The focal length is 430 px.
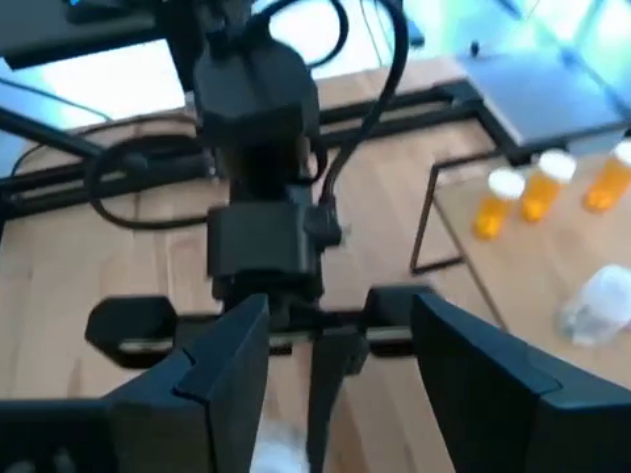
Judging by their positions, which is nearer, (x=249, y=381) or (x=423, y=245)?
(x=249, y=381)

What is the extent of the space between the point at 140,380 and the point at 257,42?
0.20 metres

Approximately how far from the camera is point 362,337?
224 millimetres

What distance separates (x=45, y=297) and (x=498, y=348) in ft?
1.91

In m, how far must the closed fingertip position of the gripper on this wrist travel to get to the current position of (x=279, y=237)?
0.10

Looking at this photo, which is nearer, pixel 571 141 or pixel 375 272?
pixel 375 272

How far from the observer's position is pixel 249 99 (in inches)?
8.42

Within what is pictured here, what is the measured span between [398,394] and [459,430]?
0.38 metres

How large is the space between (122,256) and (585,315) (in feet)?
1.67

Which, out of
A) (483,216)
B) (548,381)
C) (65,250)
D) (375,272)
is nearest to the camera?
(548,381)

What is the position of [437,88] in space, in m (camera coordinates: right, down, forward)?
(0.197, -0.240, 0.692)

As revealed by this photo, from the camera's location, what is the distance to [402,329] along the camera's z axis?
226 mm

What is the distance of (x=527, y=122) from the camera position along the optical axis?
703 millimetres

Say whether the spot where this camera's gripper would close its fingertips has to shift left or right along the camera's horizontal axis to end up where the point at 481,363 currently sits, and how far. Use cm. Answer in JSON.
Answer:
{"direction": "right", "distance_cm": 2.0}

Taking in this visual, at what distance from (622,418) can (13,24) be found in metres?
1.08

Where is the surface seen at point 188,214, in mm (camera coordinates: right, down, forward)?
(-177, -30, 589)

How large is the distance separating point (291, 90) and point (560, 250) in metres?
0.28

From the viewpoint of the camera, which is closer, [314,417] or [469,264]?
[314,417]

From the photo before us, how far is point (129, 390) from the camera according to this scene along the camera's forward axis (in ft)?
0.20

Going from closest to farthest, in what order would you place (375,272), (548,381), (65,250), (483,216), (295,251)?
(548,381) < (295,251) < (483,216) < (375,272) < (65,250)

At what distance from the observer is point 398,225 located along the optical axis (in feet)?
1.85

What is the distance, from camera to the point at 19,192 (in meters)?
0.61

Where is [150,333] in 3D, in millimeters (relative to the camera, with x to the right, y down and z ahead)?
(-83, 49, 213)

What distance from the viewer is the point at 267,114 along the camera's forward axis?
213 millimetres

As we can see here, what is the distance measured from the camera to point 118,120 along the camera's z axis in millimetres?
712

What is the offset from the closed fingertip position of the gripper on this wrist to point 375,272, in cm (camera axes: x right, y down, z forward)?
(6.5, 2.5, 41.3)

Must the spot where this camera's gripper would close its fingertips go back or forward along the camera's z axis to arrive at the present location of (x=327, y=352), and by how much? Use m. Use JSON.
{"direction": "forward", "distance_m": 0.111}
